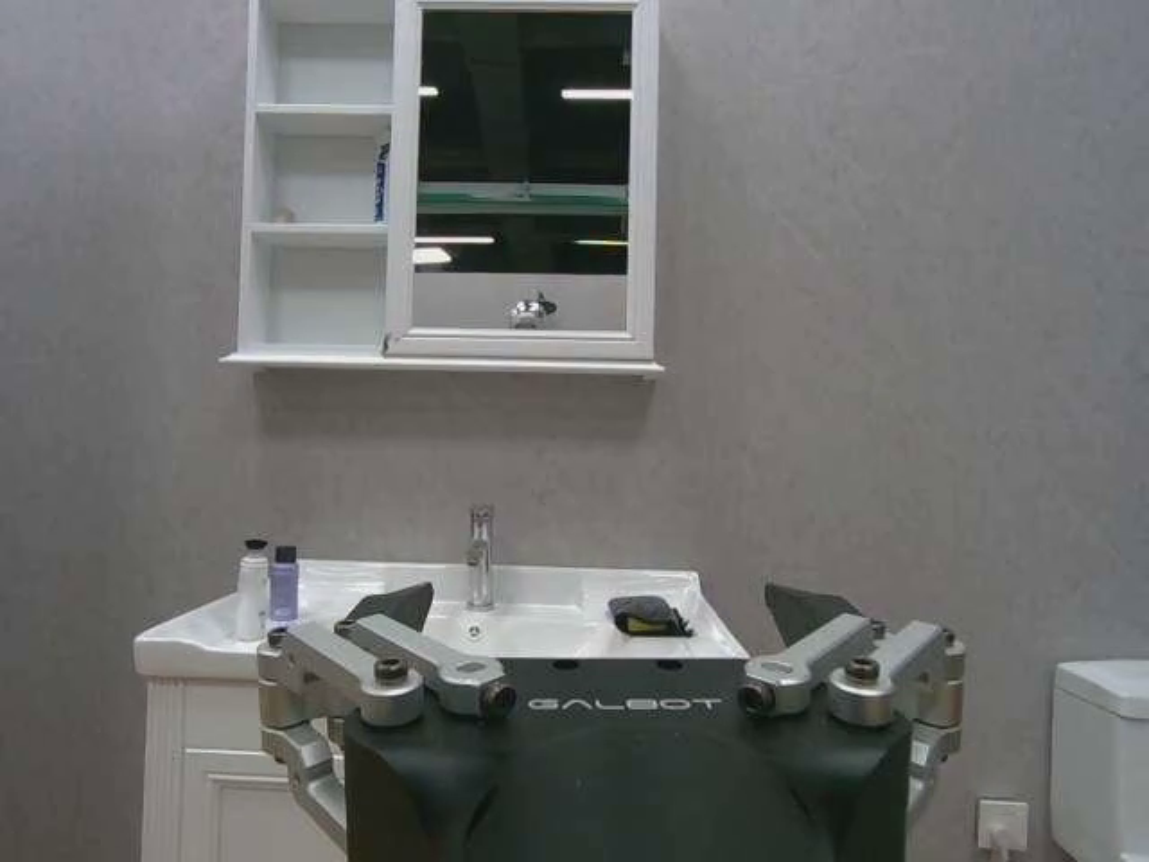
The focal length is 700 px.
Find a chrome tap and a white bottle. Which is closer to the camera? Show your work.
Chrome tap: pixel (480, 600), depth ~ 124.7 cm
White bottle: pixel (254, 566), depth ~ 100.1 cm
Depths: 100.1 < 124.7
Closer to the camera: white bottle
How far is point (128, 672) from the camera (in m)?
1.303
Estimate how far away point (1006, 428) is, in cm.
129.1
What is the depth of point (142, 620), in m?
1.325
